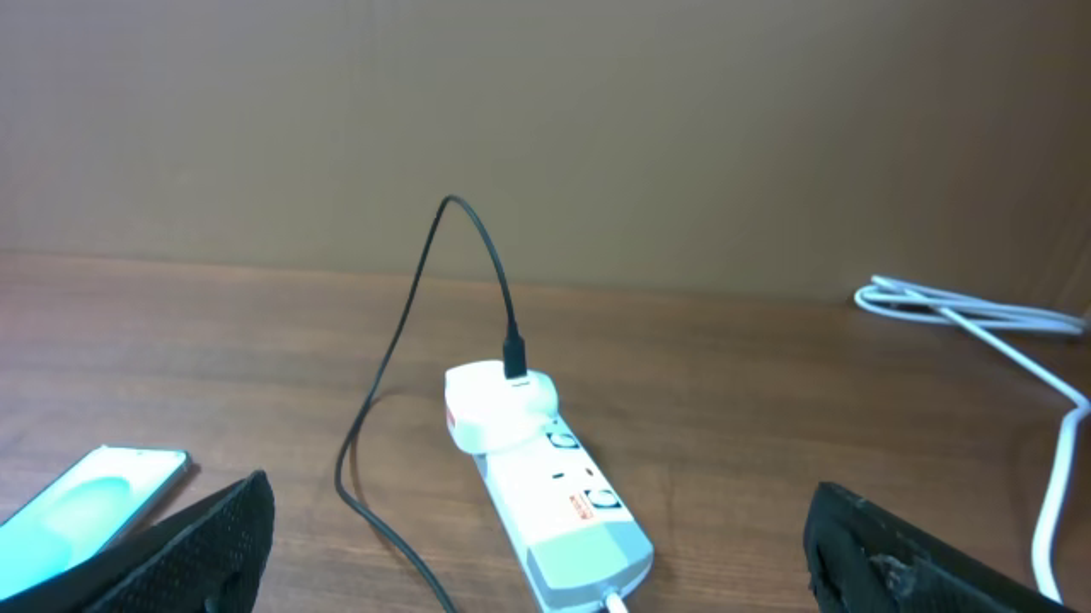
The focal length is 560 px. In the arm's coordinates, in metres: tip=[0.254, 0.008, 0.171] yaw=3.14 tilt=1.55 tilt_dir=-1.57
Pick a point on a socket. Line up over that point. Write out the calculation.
Socket: pixel (554, 486)
Where the gripper would land: below the image
Error right in the image ≈ 0.014 m
Error up in the image ≈ 0.172 m
Image right, in the arm's axes = (cos(yaw), sin(yaw)) = (cos(3.14), sin(3.14)) = (-1.000, 0.002)
Image up, in the arm's axes = (-sin(yaw), cos(yaw)) = (-0.002, -1.000)
Move = error right × image right + error up × image up = 0.014 × (-1.000, 0.002) + 0.172 × (-0.002, -1.000) = (-0.014, -0.172) m
New position = tip + move = (0.254, 0.008) + (-0.014, -0.172) = (0.240, -0.164) m
Distance to move = √((-0.014)² + (-0.172)²) = 0.173 m
Lined up before moving (within 0.02 m)? 0.173 ≥ 0.02, so no
